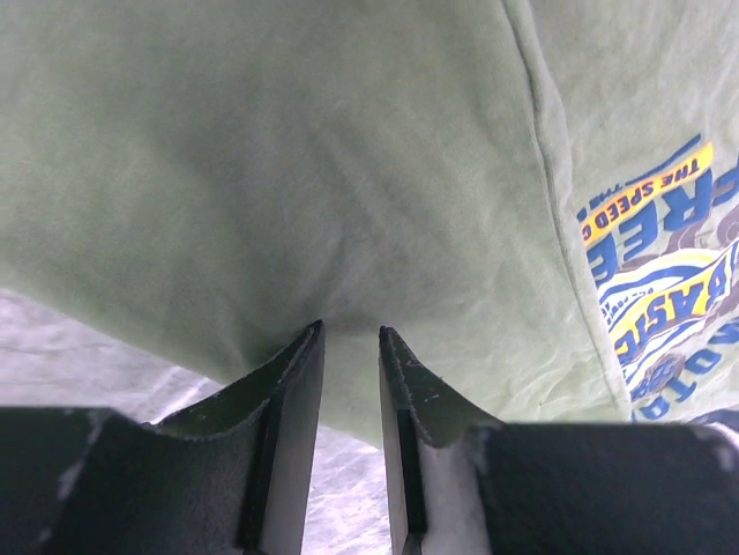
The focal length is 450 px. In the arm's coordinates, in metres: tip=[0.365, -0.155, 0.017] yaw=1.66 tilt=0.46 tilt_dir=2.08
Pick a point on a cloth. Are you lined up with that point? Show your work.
Cloth: at (234, 172)
Going straight down, the gripper lands at: (341, 319)
Gap right in the image ≈ -0.026 m
Gap up in the image ≈ 0.059 m
Image right, in the arm's axes = (cos(yaw), sin(yaw)) = (cos(1.66), sin(1.66)) = (-0.089, 0.996)
Image up, in the arm's axes = (-sin(yaw), cos(yaw)) = (-0.996, -0.089)
Move = gap right × image right + gap up × image up = -0.026 × (-0.089, 0.996) + 0.059 × (-0.996, -0.089) = (-0.056, -0.031) m
Goal = tip + move = (0.365, -0.155) + (-0.056, -0.031) = (0.309, -0.186) m
Distance to move = √((-0.056)² + (-0.031)²) = 0.064 m
Lined up (within 0.02 m)? 0.064 ≥ 0.02, so no
